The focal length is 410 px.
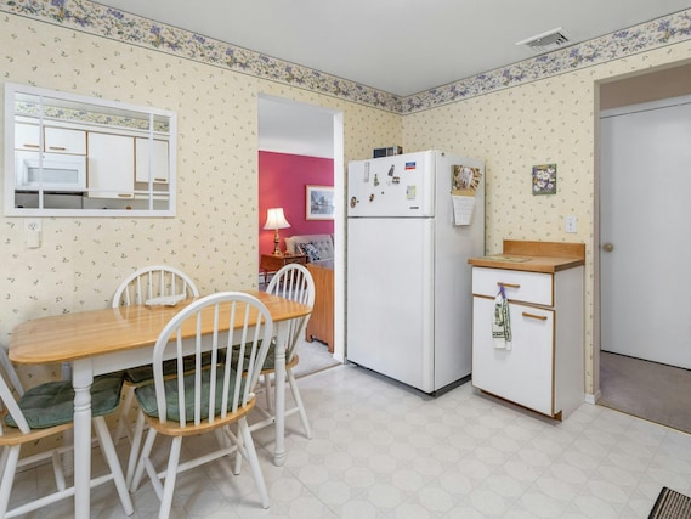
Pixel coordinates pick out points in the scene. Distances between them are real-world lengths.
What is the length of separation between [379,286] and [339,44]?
1603 mm

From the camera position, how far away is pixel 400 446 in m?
2.11

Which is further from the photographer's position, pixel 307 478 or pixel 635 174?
pixel 635 174

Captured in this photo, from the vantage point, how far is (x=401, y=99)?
11.7ft

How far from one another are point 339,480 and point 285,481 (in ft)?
0.79

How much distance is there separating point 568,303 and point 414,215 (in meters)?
1.05

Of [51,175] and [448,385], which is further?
[448,385]

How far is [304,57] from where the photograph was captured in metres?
2.73

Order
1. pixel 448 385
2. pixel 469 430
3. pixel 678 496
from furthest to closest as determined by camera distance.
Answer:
pixel 448 385 > pixel 469 430 > pixel 678 496

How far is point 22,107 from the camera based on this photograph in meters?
1.90

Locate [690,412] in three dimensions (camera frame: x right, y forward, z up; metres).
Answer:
(2.06, 2.43, -0.92)

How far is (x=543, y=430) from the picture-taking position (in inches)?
88.8

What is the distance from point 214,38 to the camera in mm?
2459

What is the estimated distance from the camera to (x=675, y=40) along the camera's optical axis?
2185 mm

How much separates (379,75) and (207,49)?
1253 mm

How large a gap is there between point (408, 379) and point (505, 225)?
130cm

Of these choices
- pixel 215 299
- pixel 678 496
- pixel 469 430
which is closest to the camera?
pixel 215 299

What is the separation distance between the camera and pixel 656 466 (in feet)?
6.29

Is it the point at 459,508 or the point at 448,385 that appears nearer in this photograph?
the point at 459,508

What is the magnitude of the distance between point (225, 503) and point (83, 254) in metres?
1.39

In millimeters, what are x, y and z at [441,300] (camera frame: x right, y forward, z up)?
(631, 2679, -272)

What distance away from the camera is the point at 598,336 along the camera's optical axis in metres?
2.64

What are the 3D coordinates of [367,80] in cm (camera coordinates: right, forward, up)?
(17, 316, 138)
